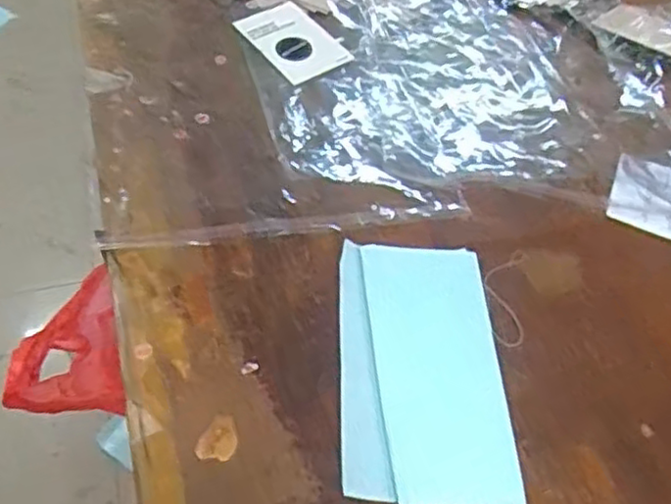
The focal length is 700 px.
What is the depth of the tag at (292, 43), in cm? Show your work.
Edge pixels: (233, 22), (352, 59)
Physical size ≈ 10.3 cm
Size in pixels = sqrt((352 - 233)^2 + (59 - 22)^2) = 125 px
Depth = focal length * physical size / size in pixels = 700 * 10.3 / 125 = 57.7 cm
